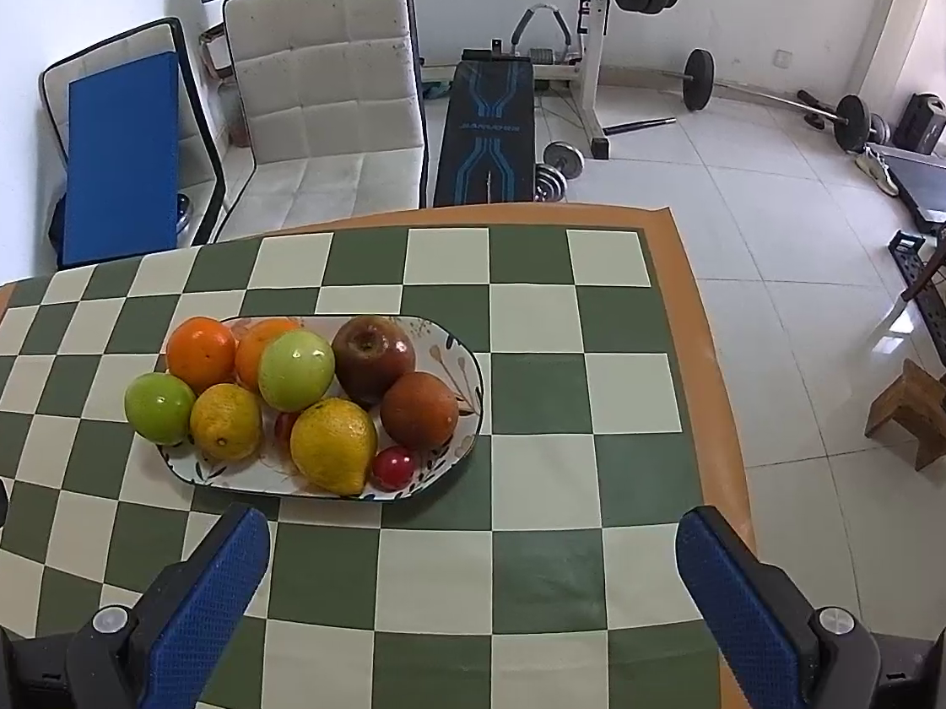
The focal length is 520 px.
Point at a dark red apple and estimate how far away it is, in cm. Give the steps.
Location: (373, 351)
Opposite edges: (340, 383), (400, 327)
Size in the image = sqrt((400 - 340)**2 + (383 - 327)**2) = 82 px
Actual size ~ 6.1 cm
Depth = focal length * actual size / size in the image = 520 * 6.1 / 82 = 38.7 cm
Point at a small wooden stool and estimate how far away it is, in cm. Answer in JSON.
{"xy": [912, 401], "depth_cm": 100.5}
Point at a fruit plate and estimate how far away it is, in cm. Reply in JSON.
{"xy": [270, 473], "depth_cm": 37.9}
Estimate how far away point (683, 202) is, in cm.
166.7
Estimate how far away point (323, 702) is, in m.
0.298
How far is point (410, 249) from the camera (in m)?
0.516
